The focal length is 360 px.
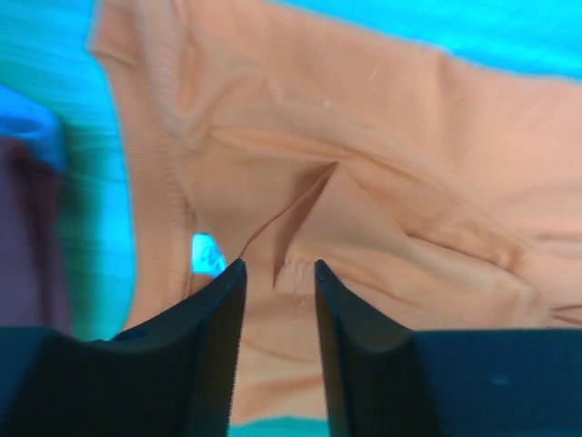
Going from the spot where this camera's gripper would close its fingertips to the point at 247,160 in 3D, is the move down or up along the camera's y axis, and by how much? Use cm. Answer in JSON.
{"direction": "up", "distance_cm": 4.8}

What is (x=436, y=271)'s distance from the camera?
197 millimetres

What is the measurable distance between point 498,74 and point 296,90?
3.87 inches

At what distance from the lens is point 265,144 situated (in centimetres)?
16.7

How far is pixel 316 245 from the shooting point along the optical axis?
0.588 ft

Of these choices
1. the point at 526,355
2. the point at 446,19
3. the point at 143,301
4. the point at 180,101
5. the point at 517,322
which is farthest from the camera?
the point at 517,322

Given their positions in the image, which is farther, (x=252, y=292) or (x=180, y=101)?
(x=252, y=292)

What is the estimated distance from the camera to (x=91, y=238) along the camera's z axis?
17.6 centimetres

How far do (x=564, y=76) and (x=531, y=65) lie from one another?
0.067 feet

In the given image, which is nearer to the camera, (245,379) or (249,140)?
(249,140)

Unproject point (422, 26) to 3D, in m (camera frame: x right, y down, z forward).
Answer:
(0.060, -0.090, 0.163)

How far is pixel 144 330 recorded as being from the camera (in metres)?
0.076

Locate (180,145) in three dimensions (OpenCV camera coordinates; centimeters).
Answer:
(-5.0, -3.4, 15.6)

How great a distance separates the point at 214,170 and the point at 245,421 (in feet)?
0.506

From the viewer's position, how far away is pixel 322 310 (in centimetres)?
10.8

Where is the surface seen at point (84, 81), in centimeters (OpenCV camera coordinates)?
(-9.0, -6.1, 15.1)

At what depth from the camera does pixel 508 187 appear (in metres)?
0.195

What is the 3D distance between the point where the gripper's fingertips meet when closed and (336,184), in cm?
4.8

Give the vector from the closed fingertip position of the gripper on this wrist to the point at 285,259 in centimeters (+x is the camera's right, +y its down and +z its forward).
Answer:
(0.3, 0.0, 3.2)

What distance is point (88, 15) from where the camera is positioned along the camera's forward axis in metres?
0.142

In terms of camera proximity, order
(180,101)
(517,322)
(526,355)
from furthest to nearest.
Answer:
(517,322) → (180,101) → (526,355)

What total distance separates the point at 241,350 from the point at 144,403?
0.484 feet

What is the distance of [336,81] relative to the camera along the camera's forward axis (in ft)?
0.537

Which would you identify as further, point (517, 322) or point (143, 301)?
point (517, 322)

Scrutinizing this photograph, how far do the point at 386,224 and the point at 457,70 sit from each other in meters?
0.079

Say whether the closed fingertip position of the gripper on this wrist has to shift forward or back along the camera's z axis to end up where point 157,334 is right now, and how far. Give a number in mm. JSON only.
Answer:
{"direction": "back", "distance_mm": 76}

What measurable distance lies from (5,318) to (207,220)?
91 mm
